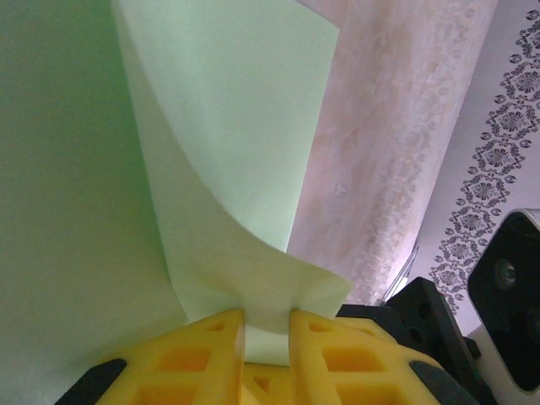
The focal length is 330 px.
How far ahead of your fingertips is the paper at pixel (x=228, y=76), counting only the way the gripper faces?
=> That'd be 8 millimetres.
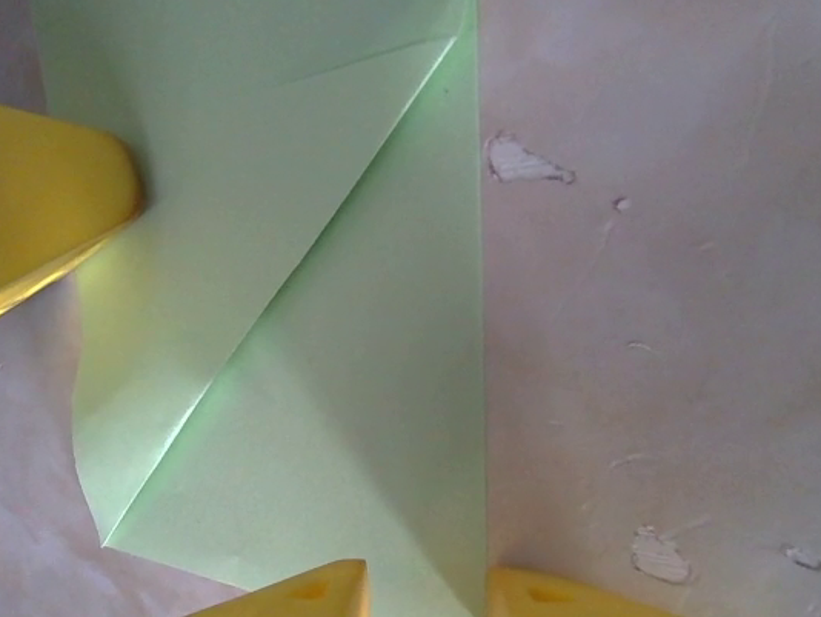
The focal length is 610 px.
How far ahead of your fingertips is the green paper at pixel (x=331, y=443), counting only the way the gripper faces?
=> That'd be 19 millimetres.
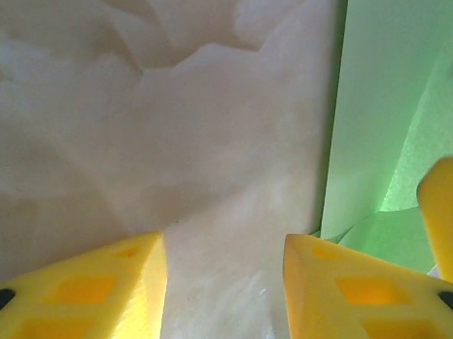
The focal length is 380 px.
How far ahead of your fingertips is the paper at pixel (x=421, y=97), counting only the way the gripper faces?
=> That'd be 89 millimetres.
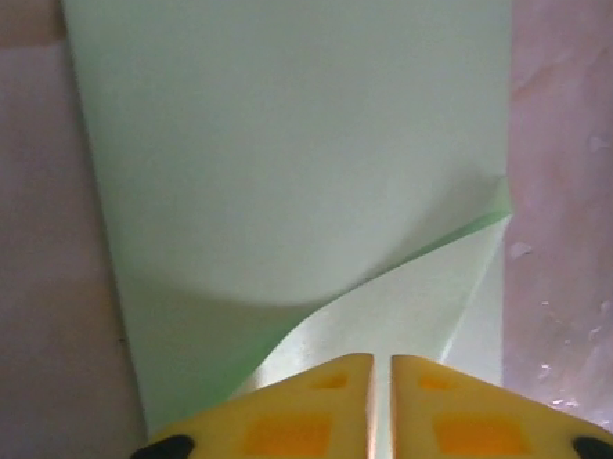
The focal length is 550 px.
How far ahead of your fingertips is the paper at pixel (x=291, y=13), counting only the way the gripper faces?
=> That'd be 20 millimetres.
